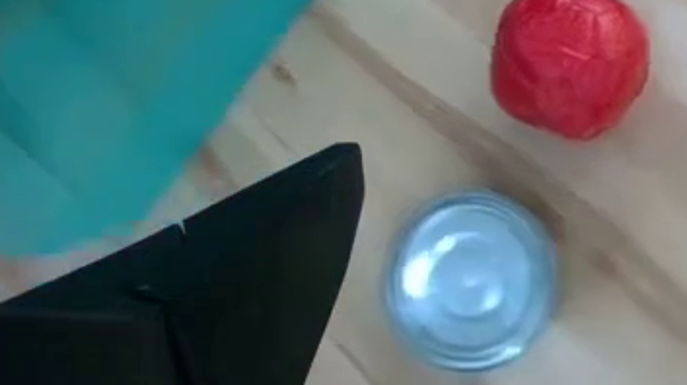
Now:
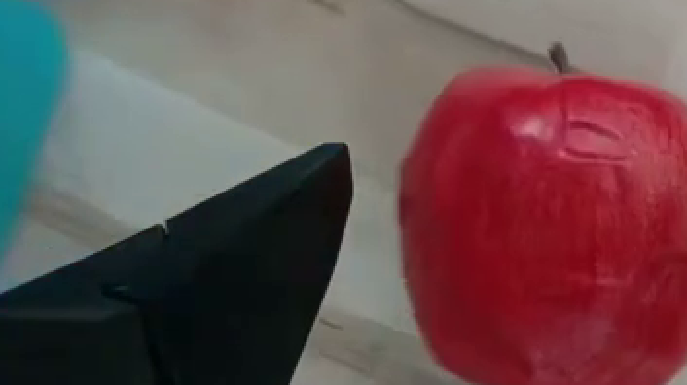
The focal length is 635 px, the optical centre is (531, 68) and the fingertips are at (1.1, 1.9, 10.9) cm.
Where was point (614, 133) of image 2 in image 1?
[598, 6]
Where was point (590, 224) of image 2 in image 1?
[577, 31]
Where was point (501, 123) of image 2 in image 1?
out of view
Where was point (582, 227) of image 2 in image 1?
[573, 31]
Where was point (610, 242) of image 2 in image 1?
[583, 40]
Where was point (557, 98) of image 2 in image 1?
out of view
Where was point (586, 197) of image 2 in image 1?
[579, 22]
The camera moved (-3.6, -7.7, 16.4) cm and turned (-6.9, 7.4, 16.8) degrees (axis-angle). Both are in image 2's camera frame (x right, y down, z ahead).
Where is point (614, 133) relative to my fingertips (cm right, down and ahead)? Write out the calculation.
Match in image 1: (598, 6)
Lens distortion: small
Corrected for the turn = (598, 6) rotated by (6.9, -7.4, -16.8) degrees = (485, -76)
Shift in y = -76 − 133 = -209 px
Pixels from centre = -76 − 68 = -144 px
Depth = (focal length × move down − pixels from centre × move ahead) / shift = (635 × (-7.7) − (-144) × 16.4) / (-209) = (-4889.5 − (-2361.6)) / (-209) = -2527.9 / (-209) = 12.1 cm
Right of the camera = (x − centre x) × depth / focal length = (614 − 531) × 12.1 / 635 = 1.6 cm
Down from the camera = (y − centre y) × depth / focal length = (133 − 68) × 12.1 / 635 = 1.2 cm
From the fingertips = (right, down, depth) − fingertips = (1.6, 1.2, 12.1) − (1.1, 1.9, 10.9) = (0.5, -0.7, 1.2) cm
Between the fingers? maybe
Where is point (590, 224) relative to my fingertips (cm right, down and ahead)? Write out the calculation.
Match in image 1: (577, 31)
Lens distortion: small
Corrected for the turn = (577, 31) rotated by (6.9, -7.4, -16.8) degrees = (472, -46)
Shift in y = -46 − 224 = -270 px
Pixels from centre = -46 − 68 = -114 px
Depth = (focal length × move down − pixels from centre × move ahead) / shift = (635 × (-7.7) − (-114) × 16.4) / (-270) = (-4889.5 − (-1869.6)) / (-270) = -3019.9 / (-270) = 11.2 cm
Right of the camera = (x − centre x) × depth / focal length = (590 − 531) × 11.2 / 635 = 1.0 cm
Down from the camera = (y − centre y) × depth / focal length = (224 − 68) × 11.2 / 635 = 2.8 cm
From the fingertips = (right, down, depth) − fingertips = (1.0, 2.8, 11.2) − (1.1, 1.9, 10.9) = (-0.1, 0.9, 0.3) cm
Between the fingers? yes
